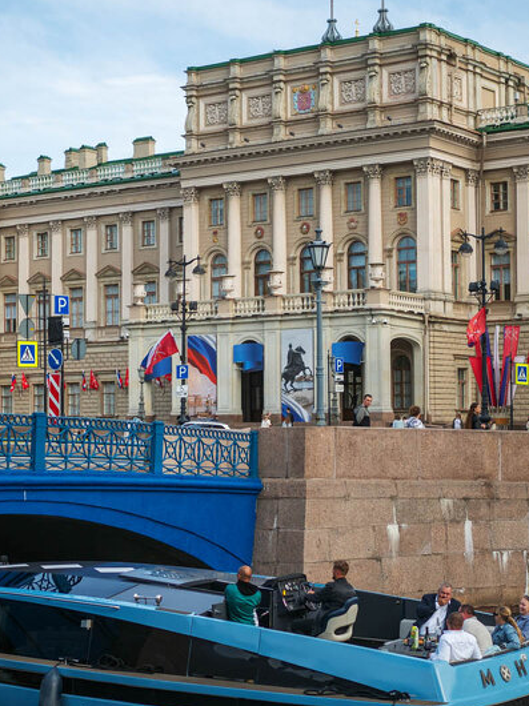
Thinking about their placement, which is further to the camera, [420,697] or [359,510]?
[359,510]

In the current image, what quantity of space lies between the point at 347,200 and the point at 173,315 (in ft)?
35.0

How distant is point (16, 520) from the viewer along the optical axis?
27.7 m

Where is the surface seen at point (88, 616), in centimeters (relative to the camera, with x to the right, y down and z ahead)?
(-262, 392, 2110)

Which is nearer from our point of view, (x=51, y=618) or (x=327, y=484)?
(x=51, y=618)

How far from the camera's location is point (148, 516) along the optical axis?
27.7 meters

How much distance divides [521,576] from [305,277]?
40.8m

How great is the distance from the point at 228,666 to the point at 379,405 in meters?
45.7

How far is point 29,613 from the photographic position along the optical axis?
21.8 meters

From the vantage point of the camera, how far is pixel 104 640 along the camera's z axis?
2091 centimetres

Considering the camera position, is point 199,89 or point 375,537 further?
point 199,89

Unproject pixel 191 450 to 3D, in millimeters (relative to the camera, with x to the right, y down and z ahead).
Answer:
(-1493, 1996, 28917)

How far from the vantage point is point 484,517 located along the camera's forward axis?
32.6 metres

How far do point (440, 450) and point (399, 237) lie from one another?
130 feet

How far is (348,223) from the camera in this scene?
2848 inches

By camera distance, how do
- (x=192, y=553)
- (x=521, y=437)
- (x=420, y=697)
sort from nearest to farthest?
(x=420, y=697), (x=192, y=553), (x=521, y=437)

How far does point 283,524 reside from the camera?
29.6 meters

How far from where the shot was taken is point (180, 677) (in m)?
19.9

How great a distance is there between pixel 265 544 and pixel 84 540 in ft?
13.2

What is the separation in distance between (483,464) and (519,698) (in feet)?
46.5

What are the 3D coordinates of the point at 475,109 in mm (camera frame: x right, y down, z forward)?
(10614, -12259, 72094)

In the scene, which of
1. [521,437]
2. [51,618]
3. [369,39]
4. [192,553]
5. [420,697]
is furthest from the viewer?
[369,39]

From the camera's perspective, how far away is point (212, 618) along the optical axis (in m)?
20.0
